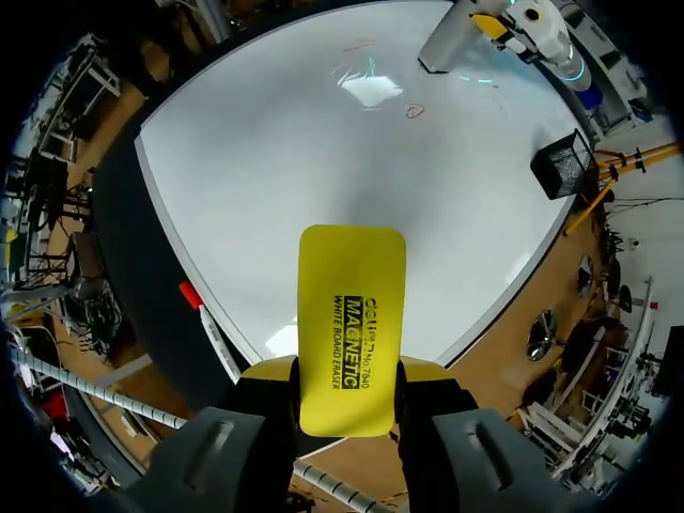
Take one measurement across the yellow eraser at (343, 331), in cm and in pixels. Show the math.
True size ≈ 4.4 cm
Edge pixels: (298, 331), (400, 331)
Apparent size = 400 - 298 = 102 px
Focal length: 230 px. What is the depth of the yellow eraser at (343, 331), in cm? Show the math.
Distance from the camera = focal length · true size / apparent size = 230 · 4.4 / 102 = 9.9 cm
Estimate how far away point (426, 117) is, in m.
0.24
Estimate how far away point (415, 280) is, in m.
0.24
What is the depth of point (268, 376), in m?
0.08
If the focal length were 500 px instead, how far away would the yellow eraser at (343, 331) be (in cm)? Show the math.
Distance from the camera = focal length · true size / apparent size = 500 · 4.4 / 102 = 21.6 cm
